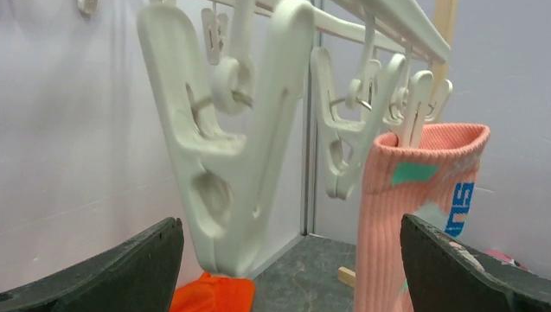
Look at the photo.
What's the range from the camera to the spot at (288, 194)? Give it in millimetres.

I'd estimate 827 millimetres.

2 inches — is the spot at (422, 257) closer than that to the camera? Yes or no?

no

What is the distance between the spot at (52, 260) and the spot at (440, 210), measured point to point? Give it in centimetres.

roughly 40 centimetres

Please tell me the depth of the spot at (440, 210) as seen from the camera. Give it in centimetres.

Roughly 21 centimetres.

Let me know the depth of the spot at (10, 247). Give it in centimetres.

About 37 centimetres from the camera.

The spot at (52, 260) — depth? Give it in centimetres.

The camera is 41 centimetres from the spot at (52, 260).

